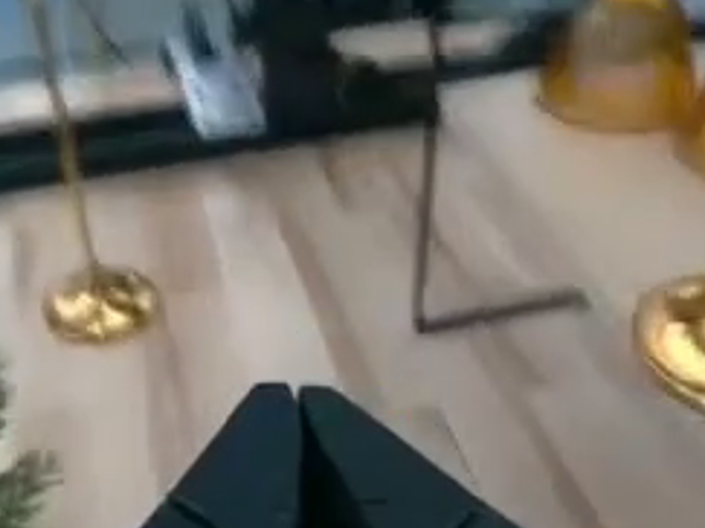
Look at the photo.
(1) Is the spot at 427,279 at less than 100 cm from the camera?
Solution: yes
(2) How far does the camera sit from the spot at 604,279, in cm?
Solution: Close to 57.5 cm.
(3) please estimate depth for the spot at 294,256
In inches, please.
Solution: I'd estimate 23.4 in.
